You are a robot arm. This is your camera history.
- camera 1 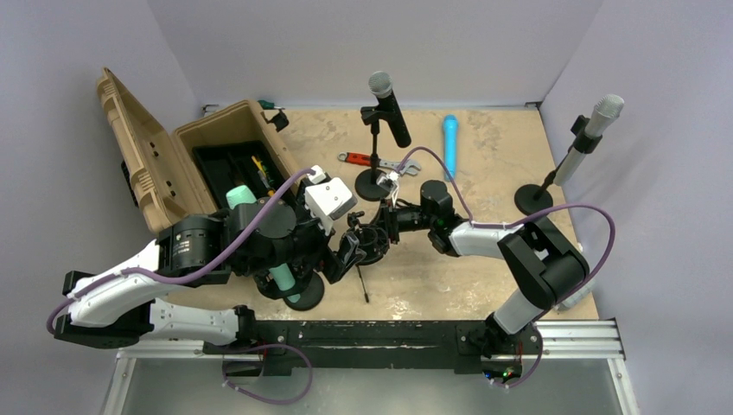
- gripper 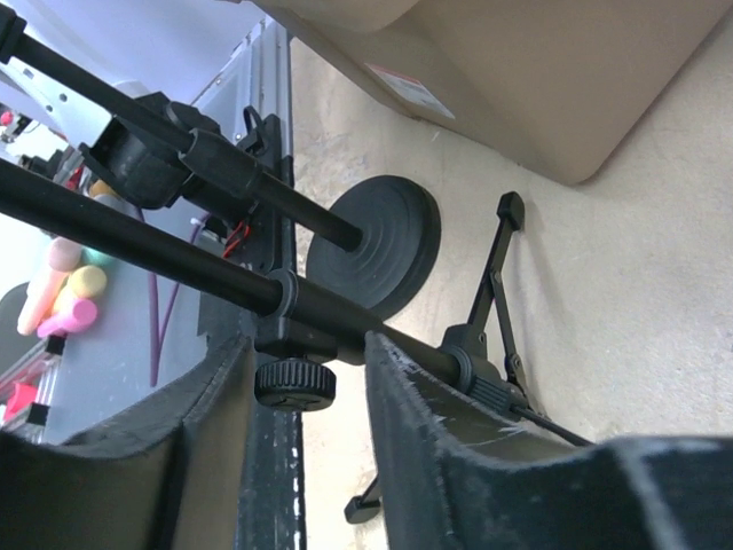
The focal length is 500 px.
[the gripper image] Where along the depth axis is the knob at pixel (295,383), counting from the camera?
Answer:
127 millimeters
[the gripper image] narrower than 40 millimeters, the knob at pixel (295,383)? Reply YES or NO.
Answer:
YES
